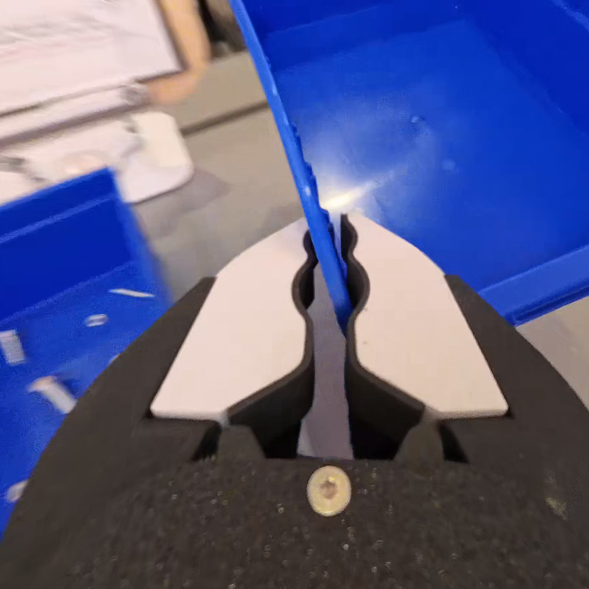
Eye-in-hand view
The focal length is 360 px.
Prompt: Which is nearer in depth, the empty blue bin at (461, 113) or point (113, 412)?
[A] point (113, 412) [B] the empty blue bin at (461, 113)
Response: [A] point (113, 412)

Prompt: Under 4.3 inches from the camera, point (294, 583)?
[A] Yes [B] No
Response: [A] Yes

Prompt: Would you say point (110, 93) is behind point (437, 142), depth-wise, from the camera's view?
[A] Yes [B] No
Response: [A] Yes

